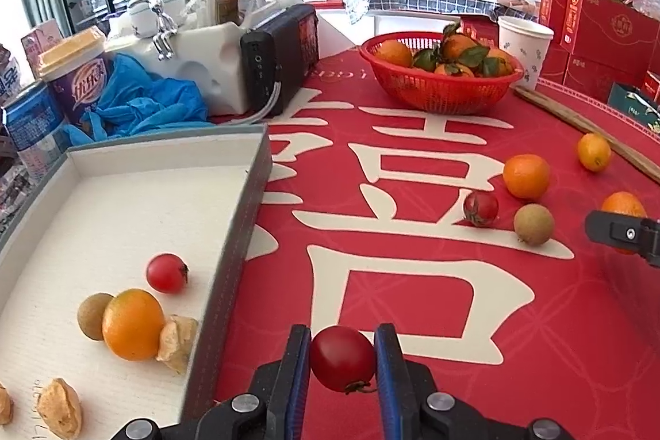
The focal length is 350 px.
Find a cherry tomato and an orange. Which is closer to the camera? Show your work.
Cherry tomato: at (342, 358), depth ≈ 10.5 cm
Orange: at (134, 324), depth ≈ 14.3 cm
Depths: 10.5 < 14.3
Closer: cherry tomato
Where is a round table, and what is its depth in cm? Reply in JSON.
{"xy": [598, 401], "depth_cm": 13.2}
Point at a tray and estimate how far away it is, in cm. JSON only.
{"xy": [229, 257], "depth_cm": 17.2}
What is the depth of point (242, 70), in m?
0.291
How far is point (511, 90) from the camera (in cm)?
35.6
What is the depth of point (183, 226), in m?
0.221
